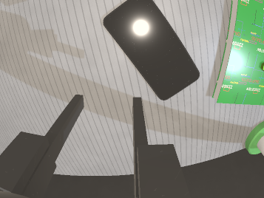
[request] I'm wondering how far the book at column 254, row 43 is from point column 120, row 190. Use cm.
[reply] about 61.9cm
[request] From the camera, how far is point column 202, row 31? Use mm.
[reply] about 199mm
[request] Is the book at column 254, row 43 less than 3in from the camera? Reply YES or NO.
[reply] NO
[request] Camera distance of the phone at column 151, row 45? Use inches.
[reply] about 8.1in
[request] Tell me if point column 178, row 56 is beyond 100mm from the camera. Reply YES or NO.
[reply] YES
